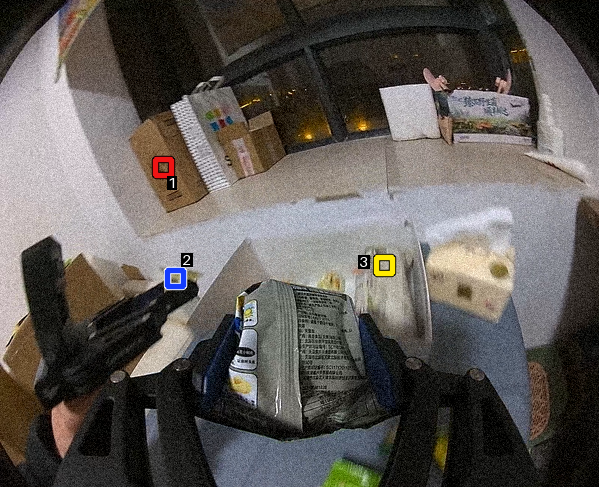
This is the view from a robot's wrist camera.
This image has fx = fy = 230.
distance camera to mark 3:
277 mm
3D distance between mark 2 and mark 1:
746 mm
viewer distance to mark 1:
725 mm
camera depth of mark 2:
204 mm
